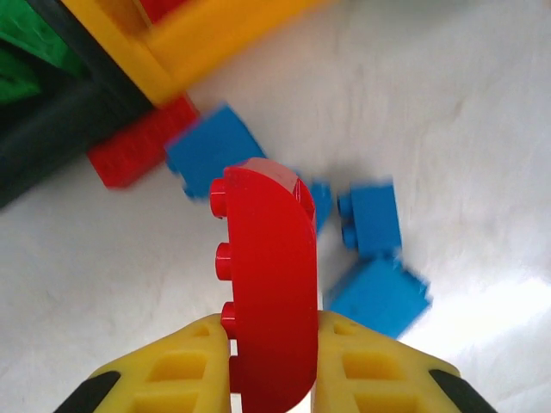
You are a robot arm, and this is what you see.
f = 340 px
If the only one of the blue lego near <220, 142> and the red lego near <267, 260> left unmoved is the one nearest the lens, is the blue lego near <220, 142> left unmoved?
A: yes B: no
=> B: no
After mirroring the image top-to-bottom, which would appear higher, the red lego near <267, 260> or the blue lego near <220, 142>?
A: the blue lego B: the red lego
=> B: the red lego
